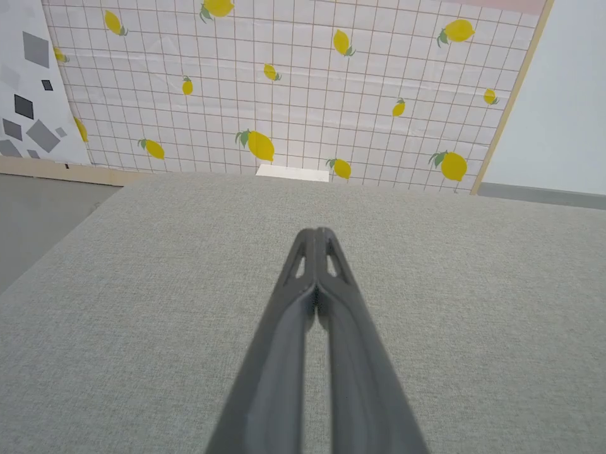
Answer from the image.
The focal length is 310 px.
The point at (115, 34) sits 77.9 centimetres from the camera.
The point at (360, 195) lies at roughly 42.8 centimetres from the camera.
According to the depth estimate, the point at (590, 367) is 22.9 centimetres from the camera.
